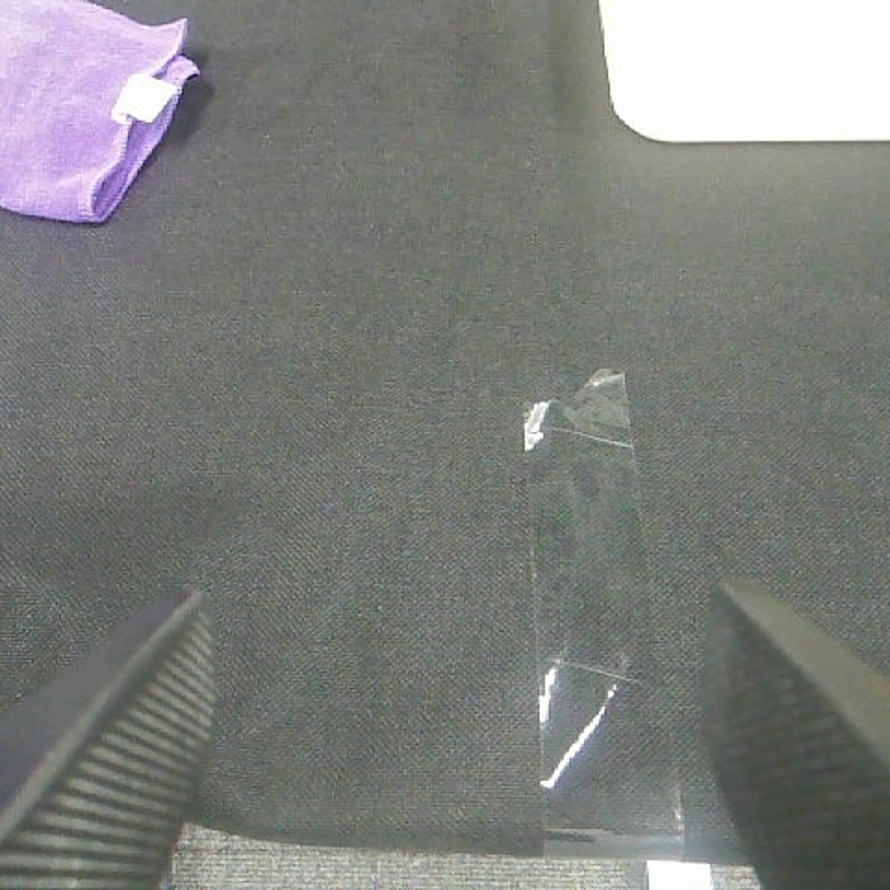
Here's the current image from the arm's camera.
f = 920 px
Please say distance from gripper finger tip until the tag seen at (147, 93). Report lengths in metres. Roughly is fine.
About 0.43 m from the tag seen at (147, 93).
